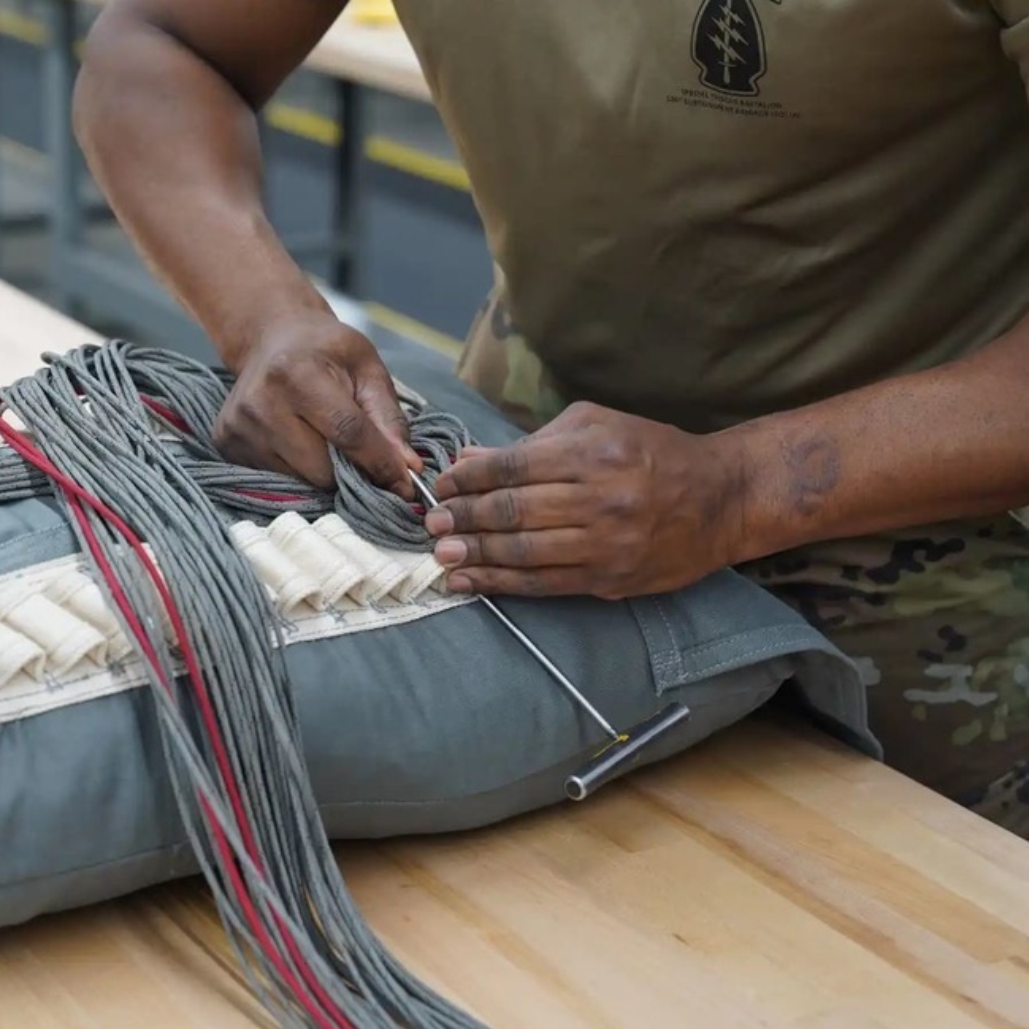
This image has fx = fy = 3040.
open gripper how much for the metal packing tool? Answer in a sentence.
That'd be about 0.2 feet.

